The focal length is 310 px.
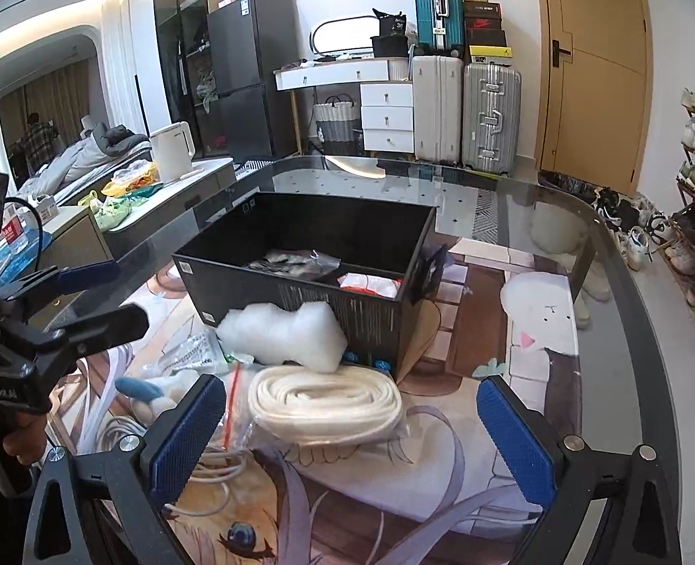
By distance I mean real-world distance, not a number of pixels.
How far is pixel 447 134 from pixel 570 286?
171.9cm

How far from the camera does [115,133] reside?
54.64 inches

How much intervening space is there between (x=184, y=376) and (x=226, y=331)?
1.83 inches

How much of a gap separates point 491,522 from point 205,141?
314.9 cm

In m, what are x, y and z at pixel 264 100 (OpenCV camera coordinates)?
(-0.621, -1.359, 1.939)

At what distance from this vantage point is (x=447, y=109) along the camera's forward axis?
1.559 metres

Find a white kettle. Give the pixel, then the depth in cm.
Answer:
[173, 150], 96.5 cm

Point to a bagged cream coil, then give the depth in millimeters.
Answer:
(325,405), 146 millimeters

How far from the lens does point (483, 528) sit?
11.1cm

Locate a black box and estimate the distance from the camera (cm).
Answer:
(287, 297), 18.0 cm

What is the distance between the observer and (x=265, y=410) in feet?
0.463

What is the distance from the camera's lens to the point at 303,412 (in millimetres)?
141

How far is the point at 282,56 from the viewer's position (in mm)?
1882

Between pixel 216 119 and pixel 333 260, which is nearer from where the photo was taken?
pixel 333 260

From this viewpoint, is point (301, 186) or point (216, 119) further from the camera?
point (216, 119)

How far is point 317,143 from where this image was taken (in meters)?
2.239

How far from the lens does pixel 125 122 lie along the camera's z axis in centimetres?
232.7

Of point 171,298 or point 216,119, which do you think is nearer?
point 171,298

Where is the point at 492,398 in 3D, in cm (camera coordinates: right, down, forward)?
(5.0, 4.0, 9.2)

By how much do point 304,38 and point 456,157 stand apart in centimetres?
160.4
